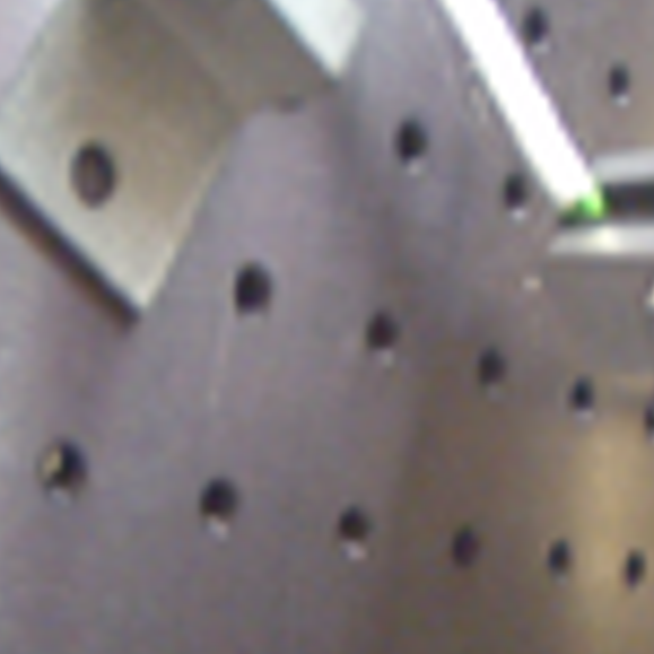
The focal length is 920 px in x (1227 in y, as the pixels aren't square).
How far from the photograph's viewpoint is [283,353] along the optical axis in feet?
0.475

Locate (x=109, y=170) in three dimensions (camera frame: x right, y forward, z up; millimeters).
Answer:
(-33, 136, 18)

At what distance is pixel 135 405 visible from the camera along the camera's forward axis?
13.2 cm

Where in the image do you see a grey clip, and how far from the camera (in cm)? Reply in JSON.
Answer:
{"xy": [204, 21], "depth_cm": 12.2}

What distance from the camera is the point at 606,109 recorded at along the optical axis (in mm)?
180

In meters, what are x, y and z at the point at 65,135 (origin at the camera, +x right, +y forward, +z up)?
(-0.036, 0.121, 0.019)

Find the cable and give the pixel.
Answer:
(483,56)

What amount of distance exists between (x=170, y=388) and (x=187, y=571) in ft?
0.070

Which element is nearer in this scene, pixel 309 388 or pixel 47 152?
pixel 47 152

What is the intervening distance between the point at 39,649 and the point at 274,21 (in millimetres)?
74

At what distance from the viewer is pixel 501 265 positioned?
0.548 ft

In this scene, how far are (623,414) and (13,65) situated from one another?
0.433 feet

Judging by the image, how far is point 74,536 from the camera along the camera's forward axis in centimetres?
12.8

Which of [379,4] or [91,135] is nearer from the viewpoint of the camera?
[91,135]

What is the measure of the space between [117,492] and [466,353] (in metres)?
0.066

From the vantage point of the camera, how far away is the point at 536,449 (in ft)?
0.571

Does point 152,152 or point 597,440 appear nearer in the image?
point 152,152

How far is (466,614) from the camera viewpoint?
0.167m

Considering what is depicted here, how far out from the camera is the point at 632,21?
0.602ft
